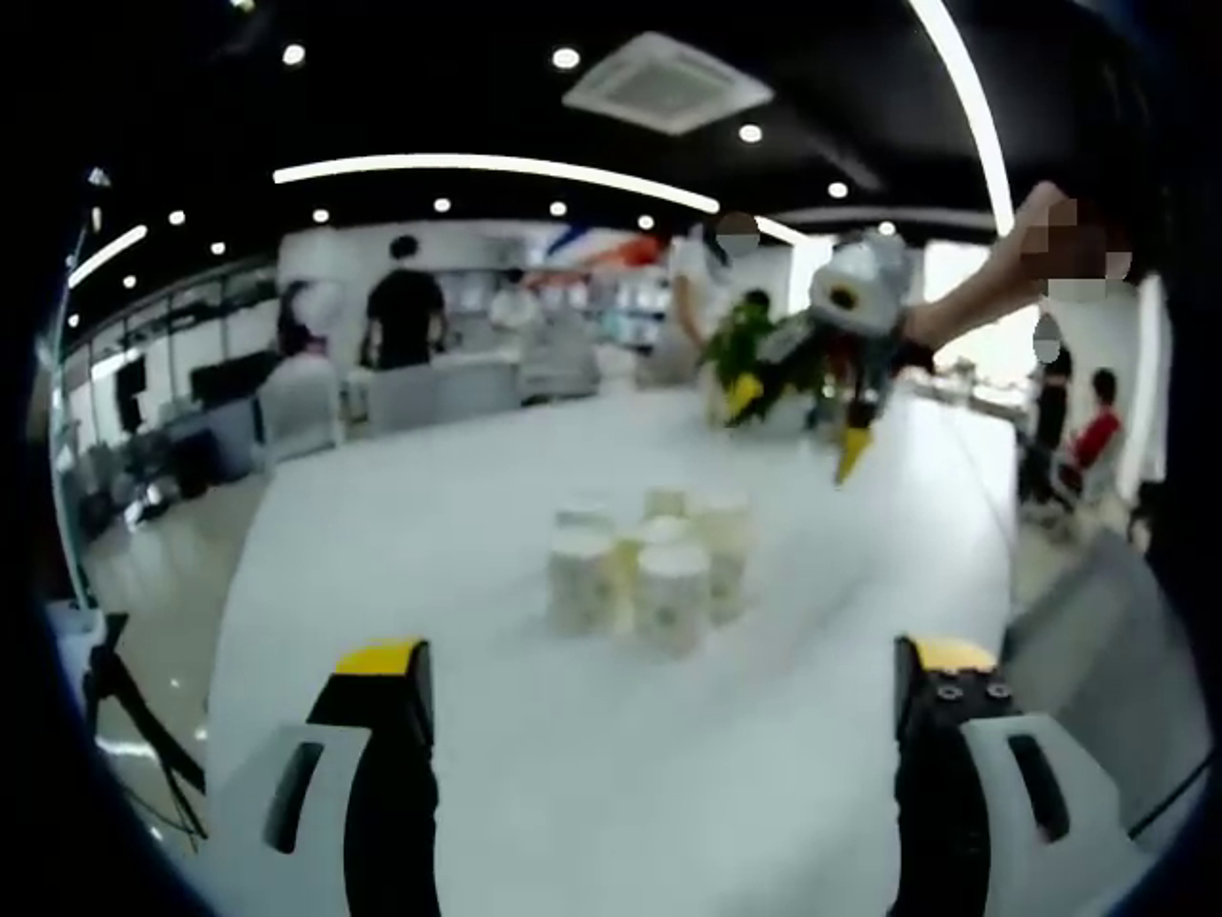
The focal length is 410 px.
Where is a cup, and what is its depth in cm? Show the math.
Location: (673, 572)
Opposite edges: (636, 599), (709, 599)
Size in pixels = 709 - 636 = 73 px
Physical size ≈ 5.7 cm
Distance = focal length * physical size / size in pixels = 410 * 5.7 / 73 = 32.0 cm
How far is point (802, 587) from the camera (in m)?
0.399
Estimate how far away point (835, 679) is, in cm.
27.6
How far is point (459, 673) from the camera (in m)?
0.275
